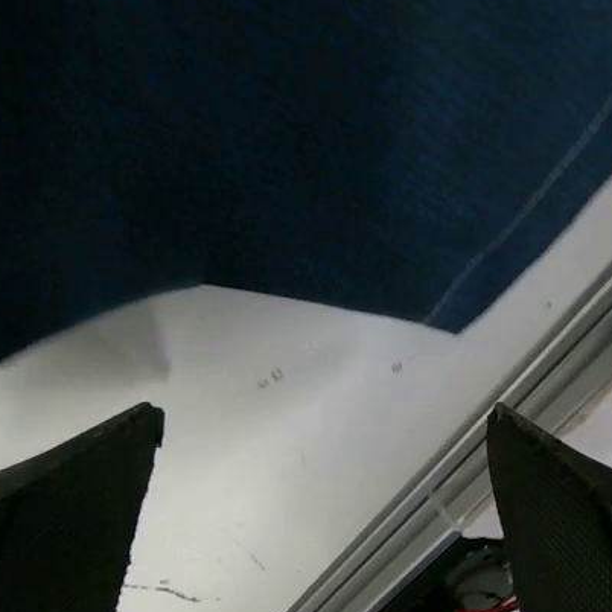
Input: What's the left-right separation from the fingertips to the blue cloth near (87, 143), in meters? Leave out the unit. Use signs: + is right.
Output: -0.041
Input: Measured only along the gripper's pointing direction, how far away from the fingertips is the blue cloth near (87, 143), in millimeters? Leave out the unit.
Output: 16
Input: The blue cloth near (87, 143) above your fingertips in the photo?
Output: yes
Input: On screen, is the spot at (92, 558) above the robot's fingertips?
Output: no
